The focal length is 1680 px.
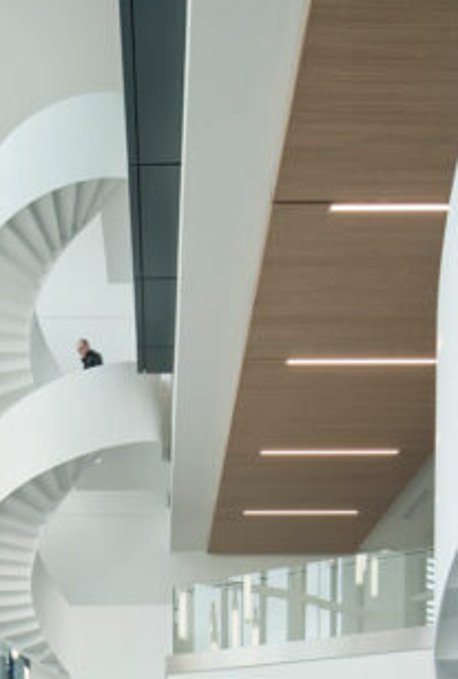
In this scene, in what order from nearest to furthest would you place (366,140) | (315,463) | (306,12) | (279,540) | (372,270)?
(306,12), (366,140), (372,270), (315,463), (279,540)

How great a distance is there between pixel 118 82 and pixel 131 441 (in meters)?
5.51

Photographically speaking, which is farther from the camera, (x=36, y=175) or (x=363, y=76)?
(x=36, y=175)

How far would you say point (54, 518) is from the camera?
24.8m

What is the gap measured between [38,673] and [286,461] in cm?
774

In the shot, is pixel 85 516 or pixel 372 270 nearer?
pixel 372 270

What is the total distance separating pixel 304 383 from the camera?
1498 cm

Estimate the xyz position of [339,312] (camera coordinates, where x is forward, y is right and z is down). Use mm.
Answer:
(12810, 839, -201)

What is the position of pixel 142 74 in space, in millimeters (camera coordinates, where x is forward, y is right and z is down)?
(10178, -521, -1601)

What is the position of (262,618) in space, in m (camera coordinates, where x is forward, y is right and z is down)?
(19.90, 0.39, 3.30)

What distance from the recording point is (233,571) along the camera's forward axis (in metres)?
24.9

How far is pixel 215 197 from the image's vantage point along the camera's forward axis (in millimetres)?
10372

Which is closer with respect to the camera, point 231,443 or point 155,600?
point 231,443

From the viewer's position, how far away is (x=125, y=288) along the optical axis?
25.5 m

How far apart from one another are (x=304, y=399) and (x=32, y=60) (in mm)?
8330

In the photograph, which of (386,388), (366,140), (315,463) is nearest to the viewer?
(366,140)

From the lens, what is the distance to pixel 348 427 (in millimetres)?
16920

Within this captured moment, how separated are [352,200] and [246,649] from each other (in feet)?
35.7

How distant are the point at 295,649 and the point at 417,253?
28.7 ft

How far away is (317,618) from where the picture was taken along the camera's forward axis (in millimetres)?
18794

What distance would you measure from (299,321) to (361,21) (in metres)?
5.31

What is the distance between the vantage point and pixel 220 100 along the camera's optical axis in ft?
29.3

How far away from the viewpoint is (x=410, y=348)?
45.5ft
